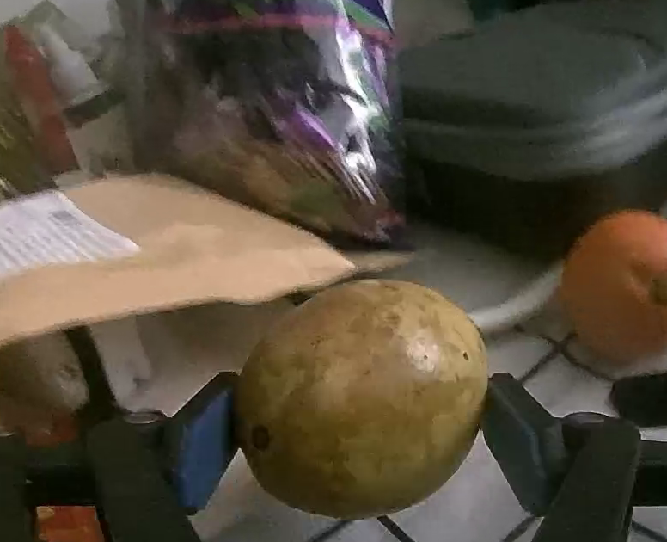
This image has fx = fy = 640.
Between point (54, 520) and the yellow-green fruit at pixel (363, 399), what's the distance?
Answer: about 12.6 cm
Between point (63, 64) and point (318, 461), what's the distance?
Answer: about 52.8 cm
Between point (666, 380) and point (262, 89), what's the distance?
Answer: about 17.5 cm
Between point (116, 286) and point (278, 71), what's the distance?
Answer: about 11.6 cm
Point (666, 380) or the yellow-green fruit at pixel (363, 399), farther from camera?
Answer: point (666, 380)
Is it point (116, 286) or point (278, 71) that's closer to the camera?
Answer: point (116, 286)
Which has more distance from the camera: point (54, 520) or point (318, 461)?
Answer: point (54, 520)
